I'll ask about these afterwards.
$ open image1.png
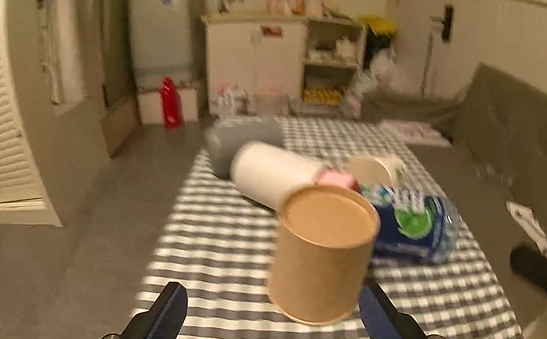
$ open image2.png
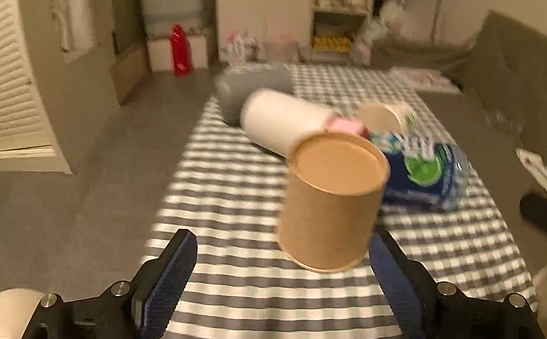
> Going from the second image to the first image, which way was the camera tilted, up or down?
up
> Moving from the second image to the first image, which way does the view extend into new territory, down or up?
up
